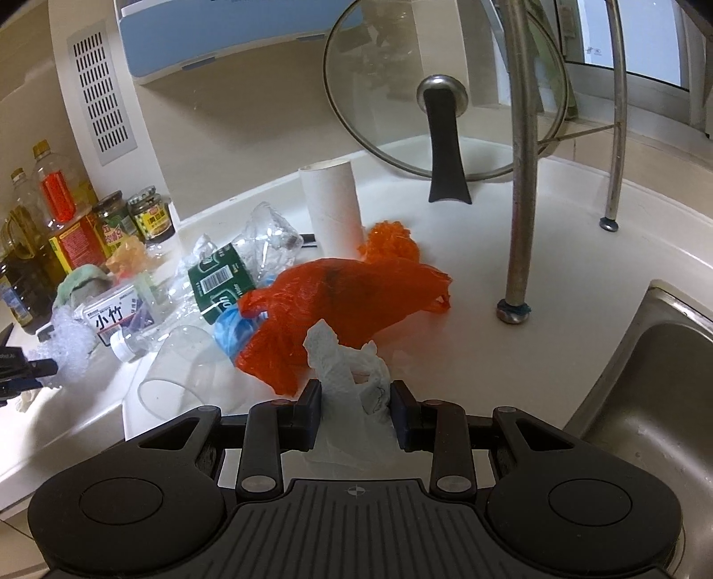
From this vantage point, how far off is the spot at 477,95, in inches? approximately 17.7 inches
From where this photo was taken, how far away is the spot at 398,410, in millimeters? approximately 107 millimeters
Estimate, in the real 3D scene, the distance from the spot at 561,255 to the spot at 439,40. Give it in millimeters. approximately 426 millimeters
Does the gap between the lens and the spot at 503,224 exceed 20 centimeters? yep
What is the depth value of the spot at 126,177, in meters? approximately 0.500 meters
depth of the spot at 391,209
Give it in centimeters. approximately 44.0 centimeters
